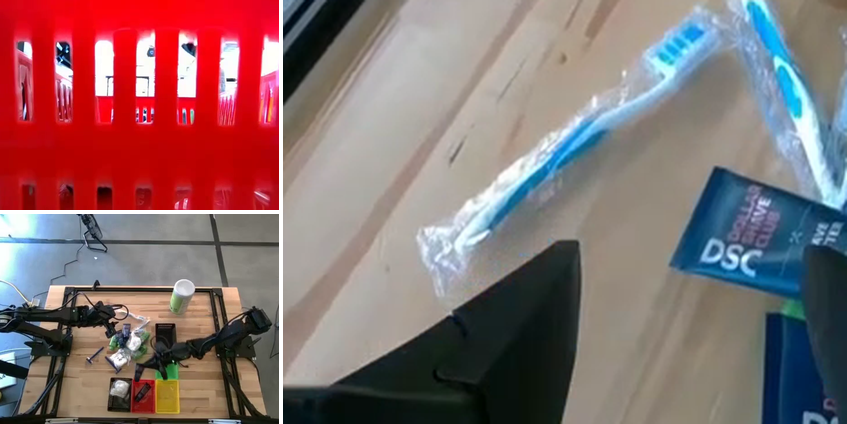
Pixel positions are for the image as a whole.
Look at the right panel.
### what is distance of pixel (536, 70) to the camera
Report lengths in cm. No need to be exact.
31 cm

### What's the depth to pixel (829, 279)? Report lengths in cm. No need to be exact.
9 cm

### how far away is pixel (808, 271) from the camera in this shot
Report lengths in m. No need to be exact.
0.10 m

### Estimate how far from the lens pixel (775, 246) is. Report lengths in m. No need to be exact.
0.21 m

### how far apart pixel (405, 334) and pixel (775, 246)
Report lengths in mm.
169 mm

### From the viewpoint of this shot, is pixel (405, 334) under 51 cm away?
yes

